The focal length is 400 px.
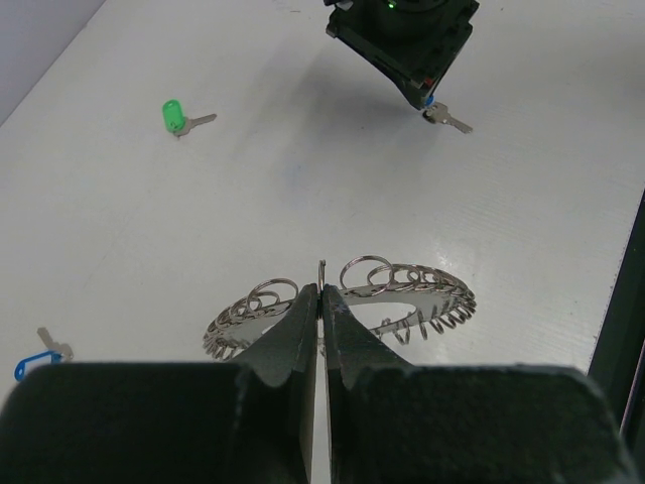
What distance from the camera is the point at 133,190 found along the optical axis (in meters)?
0.432

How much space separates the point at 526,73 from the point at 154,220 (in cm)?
41.4

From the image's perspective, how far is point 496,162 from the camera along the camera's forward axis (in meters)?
0.373

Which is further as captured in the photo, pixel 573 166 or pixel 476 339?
pixel 573 166

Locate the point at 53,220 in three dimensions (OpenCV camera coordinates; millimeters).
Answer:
(-302, -31, 437)

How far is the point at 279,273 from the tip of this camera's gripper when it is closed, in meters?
0.225

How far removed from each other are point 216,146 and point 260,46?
0.474ft

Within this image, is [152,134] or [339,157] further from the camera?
[152,134]

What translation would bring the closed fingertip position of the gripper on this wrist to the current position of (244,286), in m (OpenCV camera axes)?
(-0.074, 0.019, 0.222)

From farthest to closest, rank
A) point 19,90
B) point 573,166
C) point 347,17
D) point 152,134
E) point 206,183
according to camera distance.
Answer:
1. point 19,90
2. point 152,134
3. point 206,183
4. point 573,166
5. point 347,17

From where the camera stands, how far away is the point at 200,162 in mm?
430

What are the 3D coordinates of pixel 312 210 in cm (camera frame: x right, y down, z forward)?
(-1.2, -3.7, 38.8)

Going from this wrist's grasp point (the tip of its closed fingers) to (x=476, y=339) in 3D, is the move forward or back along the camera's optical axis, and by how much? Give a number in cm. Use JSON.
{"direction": "forward", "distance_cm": 17.3}

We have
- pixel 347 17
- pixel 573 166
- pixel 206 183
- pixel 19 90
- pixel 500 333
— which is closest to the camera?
pixel 347 17

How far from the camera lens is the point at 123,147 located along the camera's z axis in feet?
1.498

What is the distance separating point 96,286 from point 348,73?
35.1 centimetres

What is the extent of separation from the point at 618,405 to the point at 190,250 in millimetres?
386

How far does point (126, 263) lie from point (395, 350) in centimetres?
28.0

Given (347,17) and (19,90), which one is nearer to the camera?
(347,17)

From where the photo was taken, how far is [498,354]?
316 mm

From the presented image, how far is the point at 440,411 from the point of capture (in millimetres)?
32

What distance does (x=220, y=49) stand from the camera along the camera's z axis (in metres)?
0.486

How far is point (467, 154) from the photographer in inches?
14.98

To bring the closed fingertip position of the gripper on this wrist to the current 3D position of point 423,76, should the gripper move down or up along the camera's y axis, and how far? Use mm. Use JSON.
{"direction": "up", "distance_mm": 149}

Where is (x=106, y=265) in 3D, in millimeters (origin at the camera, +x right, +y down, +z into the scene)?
(-226, 18, 405)

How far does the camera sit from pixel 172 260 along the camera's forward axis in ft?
1.293

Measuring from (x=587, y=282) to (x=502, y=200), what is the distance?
0.320ft
